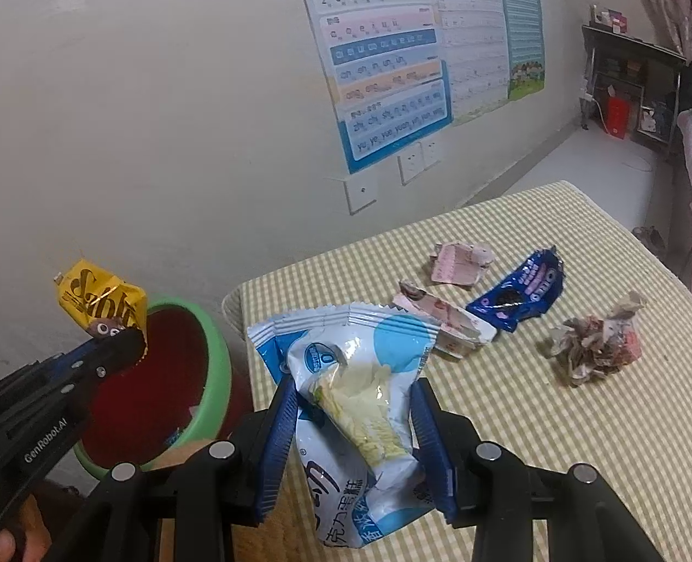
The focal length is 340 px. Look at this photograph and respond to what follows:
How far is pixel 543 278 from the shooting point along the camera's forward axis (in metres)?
0.30

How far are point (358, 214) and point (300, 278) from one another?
41.6 cm

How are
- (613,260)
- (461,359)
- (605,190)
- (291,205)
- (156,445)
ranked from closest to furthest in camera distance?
(461,359)
(613,260)
(156,445)
(291,205)
(605,190)

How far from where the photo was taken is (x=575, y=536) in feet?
0.13

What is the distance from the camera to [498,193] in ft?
3.97

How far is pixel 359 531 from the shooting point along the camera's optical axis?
0.09m

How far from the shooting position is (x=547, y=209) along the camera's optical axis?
0.42m

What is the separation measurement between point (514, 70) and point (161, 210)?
1226mm

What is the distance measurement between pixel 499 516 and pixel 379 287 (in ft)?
1.11

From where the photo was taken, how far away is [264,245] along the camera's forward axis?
0.67 meters

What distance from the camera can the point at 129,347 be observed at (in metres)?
0.15

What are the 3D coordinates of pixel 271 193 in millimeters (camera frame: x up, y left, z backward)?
(169, 142, -623)

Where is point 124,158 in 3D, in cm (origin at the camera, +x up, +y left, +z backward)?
(19.5, 34.0, -41.3)

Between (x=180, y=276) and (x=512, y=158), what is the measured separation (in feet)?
4.18

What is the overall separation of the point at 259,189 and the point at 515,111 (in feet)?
3.47

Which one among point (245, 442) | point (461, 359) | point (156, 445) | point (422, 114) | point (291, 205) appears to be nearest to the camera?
point (245, 442)

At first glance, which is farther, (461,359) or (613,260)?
(613,260)

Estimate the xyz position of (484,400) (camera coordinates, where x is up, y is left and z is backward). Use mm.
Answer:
(-103, -120, -262)

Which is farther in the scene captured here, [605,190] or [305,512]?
[605,190]

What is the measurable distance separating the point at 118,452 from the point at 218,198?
44.4 centimetres

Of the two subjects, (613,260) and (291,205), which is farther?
(291,205)

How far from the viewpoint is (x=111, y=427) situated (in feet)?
1.19

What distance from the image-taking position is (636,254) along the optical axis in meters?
0.33
